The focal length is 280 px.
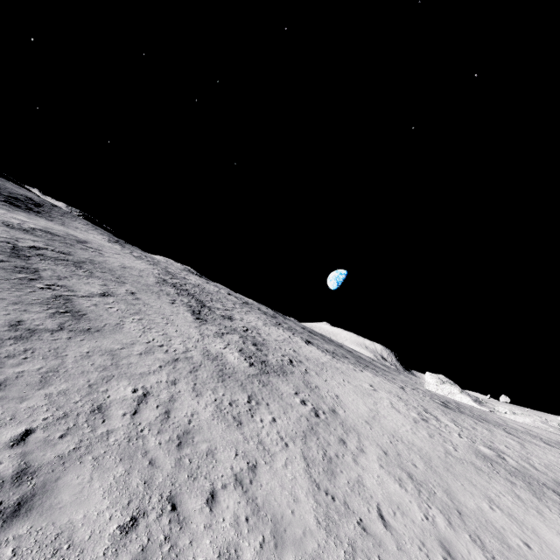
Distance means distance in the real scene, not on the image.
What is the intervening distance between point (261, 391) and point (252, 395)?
3.44 ft

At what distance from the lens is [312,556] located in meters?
7.18

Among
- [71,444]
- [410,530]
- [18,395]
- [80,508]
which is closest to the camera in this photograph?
[80,508]

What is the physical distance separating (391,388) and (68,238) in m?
45.7

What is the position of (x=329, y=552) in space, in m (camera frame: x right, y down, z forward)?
(1.31, 7.25, 7.45)

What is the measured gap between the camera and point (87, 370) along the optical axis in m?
11.1

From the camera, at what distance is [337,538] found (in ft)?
26.1

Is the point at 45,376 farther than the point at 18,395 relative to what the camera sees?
Yes

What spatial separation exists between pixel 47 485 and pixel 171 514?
291 cm

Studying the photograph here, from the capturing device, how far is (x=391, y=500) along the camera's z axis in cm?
1030

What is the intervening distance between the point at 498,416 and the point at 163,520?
4334 centimetres

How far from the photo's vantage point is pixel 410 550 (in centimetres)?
844

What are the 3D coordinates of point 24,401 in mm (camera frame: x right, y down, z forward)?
(-7684, 3638, 8406)

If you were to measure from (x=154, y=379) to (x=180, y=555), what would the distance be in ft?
24.1

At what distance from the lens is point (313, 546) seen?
24.5 ft

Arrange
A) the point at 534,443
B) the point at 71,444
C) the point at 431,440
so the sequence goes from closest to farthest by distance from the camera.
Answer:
the point at 71,444 → the point at 431,440 → the point at 534,443

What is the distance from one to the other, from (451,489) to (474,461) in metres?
5.31

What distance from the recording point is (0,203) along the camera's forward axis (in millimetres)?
47281

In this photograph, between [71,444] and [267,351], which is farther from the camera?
[267,351]

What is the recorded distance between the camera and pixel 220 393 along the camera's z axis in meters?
13.5

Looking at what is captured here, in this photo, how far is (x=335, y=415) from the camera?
1603cm

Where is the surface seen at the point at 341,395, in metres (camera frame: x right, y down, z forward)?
(4.38, 8.22, 19.86)

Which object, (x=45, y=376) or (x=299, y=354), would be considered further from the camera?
(x=299, y=354)
